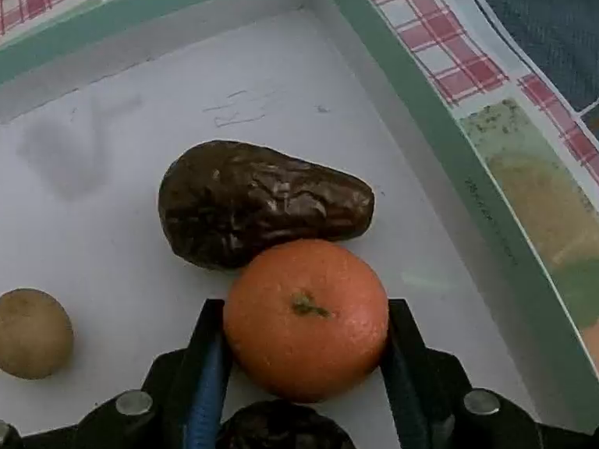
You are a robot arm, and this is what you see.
Which of the small brown round fruit near (28, 333) or the dark avocado leaves more empty space between itself and the top of the image? the small brown round fruit
After an up-down flip of the picture, where would the dark avocado sit relative to the small brown round fruit near (28, 333): left or right? right
Suppose a toss meant for the dark avocado hit the small brown round fruit near (28, 333) instead. Did it go wide to the left or right of the target, as seen by the camera? left
